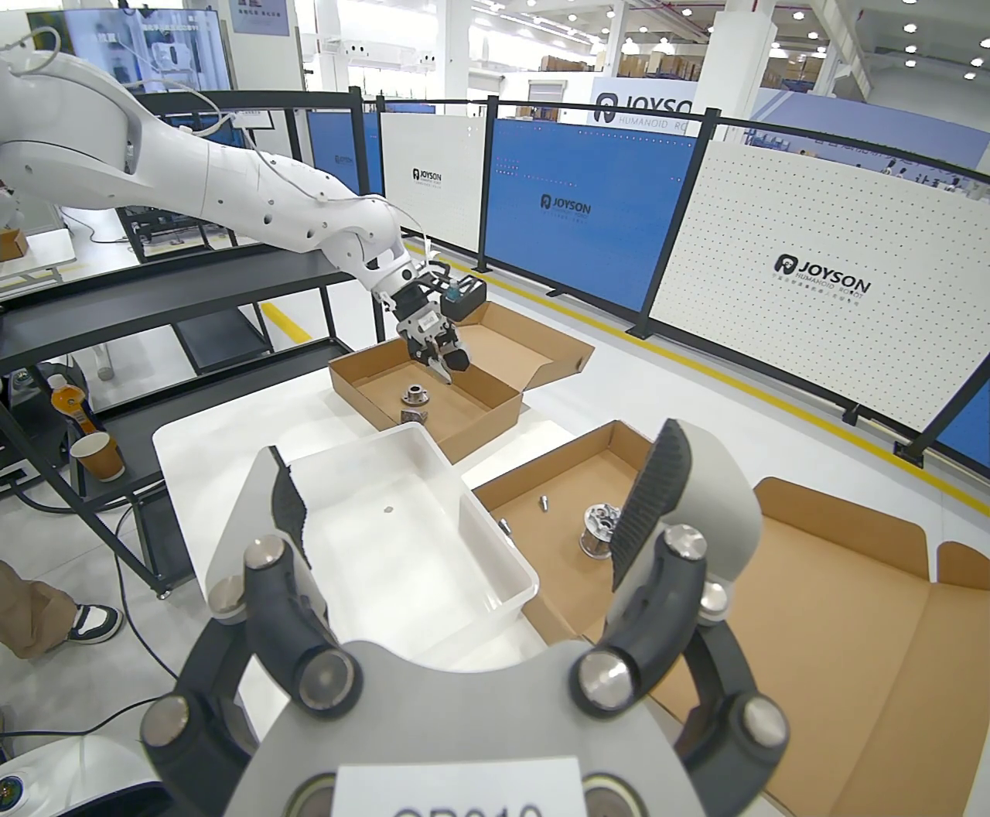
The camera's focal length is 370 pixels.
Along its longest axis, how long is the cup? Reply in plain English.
It comes to about 10.8 centimetres.

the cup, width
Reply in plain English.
Best guess: 7.5 centimetres.

